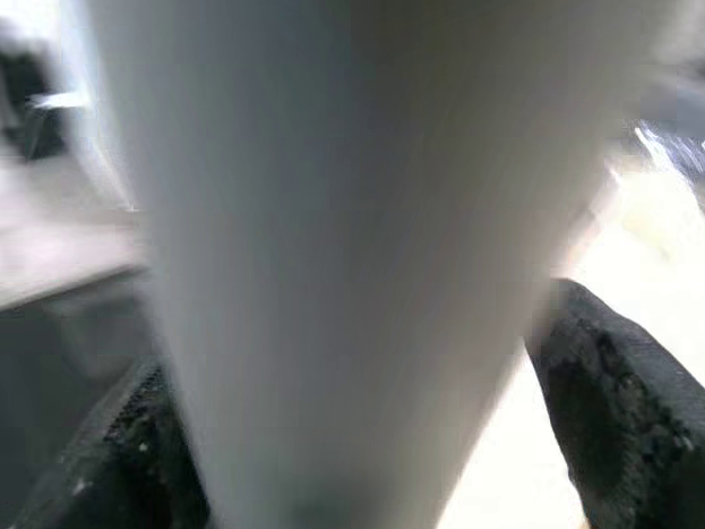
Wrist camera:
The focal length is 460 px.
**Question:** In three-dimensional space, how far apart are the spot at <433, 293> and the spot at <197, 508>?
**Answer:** Roughly 2 in.

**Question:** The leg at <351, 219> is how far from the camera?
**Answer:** Roughly 2 in.

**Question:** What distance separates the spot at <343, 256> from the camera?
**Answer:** Roughly 2 in.

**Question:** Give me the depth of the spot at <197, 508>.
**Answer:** Roughly 3 in.

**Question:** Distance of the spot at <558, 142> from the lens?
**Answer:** Roughly 2 in.

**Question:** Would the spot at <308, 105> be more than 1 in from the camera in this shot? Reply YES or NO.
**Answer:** YES.

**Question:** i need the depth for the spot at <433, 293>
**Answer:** Roughly 2 in.

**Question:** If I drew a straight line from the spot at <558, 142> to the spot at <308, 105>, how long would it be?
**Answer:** Roughly 1 in.

